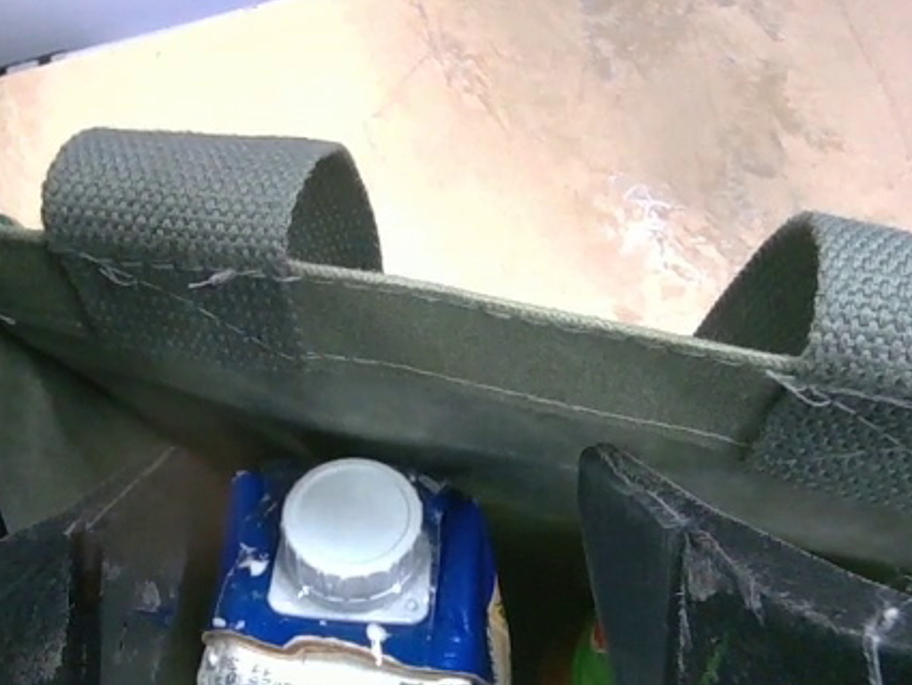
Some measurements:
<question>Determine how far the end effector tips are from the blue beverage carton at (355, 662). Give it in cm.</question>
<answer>4.3 cm</answer>
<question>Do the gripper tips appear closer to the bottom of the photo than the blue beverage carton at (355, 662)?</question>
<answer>no</answer>
